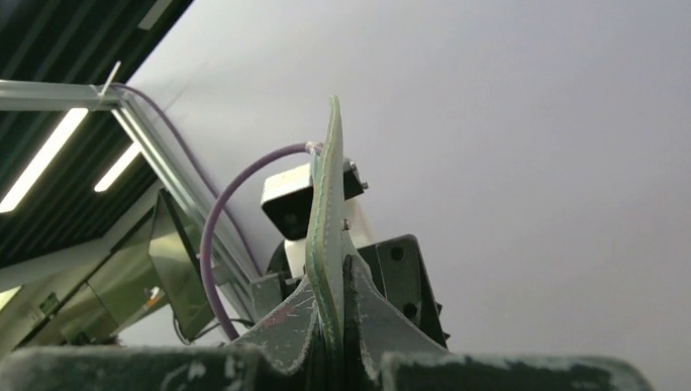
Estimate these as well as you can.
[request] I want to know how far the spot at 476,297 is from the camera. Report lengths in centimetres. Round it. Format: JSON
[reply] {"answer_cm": 65}
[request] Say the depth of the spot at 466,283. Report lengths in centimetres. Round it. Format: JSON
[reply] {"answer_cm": 65}
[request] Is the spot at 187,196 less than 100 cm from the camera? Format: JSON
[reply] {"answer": true}
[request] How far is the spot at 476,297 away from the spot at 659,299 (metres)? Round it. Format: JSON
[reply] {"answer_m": 0.23}
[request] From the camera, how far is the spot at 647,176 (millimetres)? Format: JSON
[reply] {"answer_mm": 542}
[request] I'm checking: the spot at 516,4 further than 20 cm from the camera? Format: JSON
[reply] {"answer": true}
